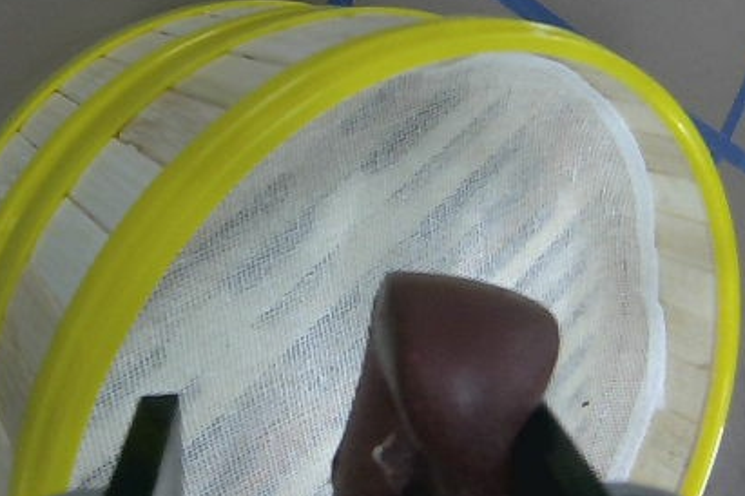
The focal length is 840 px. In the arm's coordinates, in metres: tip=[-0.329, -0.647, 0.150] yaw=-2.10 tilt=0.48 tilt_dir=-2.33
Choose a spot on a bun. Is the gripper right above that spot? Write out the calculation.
Bun: pixel (459, 413)
Where the gripper would land: (337, 435)
Gap right in the picture ≈ 0.008 m
Gap up in the picture ≈ 0.015 m
Picture right, in the arm's axes = (cos(yaw), sin(yaw)) = (cos(-2.10), sin(-2.10)) = (-0.505, -0.863)
Picture up, in the arm's axes = (-sin(yaw), cos(yaw)) = (0.863, -0.505)
Move = gap right × picture right + gap up × picture up = 0.008 × (-0.505, -0.863) + 0.015 × (0.863, -0.505) = (0.009, -0.014) m
Target = tip + move = (-0.329, -0.647) + (0.009, -0.014) = (-0.320, -0.661) m
Length of the move = √(0.009² + (-0.014)²) = 0.017 m
Lined up (within 0.02 m)? 0.017 < 0.02, so yes
